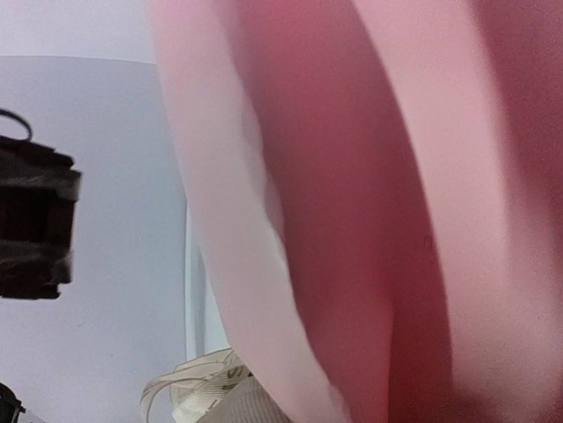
Q1. Find the distance between the point at (121, 389) and the point at (151, 95). Give it in cm.
A1. It's about 64.7 cm.

Q2. Work out how far the point at (85, 369) is from the camera's viewpoint. Give it in cm.
A2. The depth is 48.9 cm.

Q3. Range to the point at (74, 373)? Give it in cm.
A3. It's 47.6 cm away.

Q4. Given 32 cm, is the point at (89, 363) nearer the camera than that? Answer yes or no.
A4. No.

Q5. Is the point at (76, 111) less than 71 cm out from the lens? Answer yes or no.
A5. Yes.

